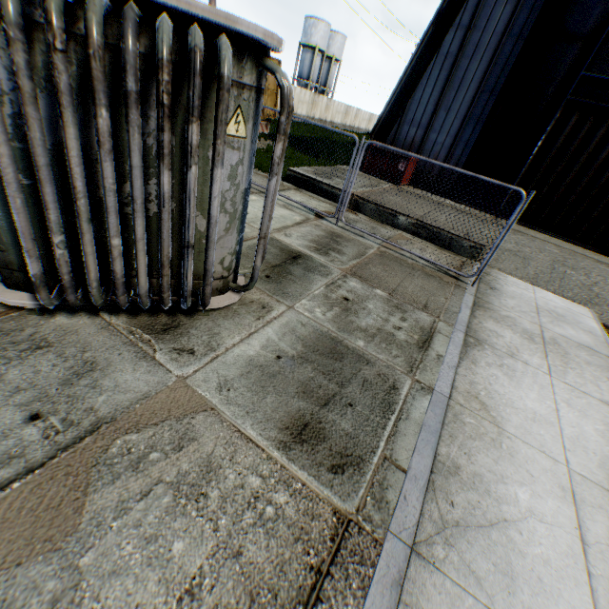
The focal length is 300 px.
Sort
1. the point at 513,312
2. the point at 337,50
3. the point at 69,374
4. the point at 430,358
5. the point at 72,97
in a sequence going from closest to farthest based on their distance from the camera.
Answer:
1. the point at 72,97
2. the point at 69,374
3. the point at 430,358
4. the point at 513,312
5. the point at 337,50

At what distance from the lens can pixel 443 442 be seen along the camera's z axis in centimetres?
321

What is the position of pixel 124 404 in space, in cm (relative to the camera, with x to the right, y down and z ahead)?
(-160, 89, 270)

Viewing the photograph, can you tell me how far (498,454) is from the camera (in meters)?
3.26

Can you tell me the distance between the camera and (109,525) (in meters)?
2.00

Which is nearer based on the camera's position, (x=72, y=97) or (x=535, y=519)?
(x=72, y=97)

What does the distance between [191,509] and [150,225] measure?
265cm

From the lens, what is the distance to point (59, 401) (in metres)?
2.58

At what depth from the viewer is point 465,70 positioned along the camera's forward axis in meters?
12.1

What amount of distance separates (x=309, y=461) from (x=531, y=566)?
1.92 metres

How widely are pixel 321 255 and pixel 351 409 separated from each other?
12.6 ft

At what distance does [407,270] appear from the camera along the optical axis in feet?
22.7

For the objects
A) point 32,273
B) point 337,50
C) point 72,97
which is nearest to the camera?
point 72,97

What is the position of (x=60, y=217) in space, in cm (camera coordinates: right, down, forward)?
(-197, -70, 246)

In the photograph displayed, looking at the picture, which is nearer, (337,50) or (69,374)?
(69,374)

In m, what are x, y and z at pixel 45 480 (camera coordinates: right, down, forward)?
(-1.80, 1.22, 2.12)

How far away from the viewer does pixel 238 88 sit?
2.78 metres

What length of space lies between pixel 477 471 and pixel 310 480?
1.74 metres

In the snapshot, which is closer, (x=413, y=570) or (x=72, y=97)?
(x=72, y=97)

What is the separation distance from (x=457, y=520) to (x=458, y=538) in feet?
0.47

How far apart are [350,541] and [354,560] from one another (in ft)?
0.37

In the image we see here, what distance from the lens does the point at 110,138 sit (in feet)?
7.41

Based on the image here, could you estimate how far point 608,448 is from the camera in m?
3.76
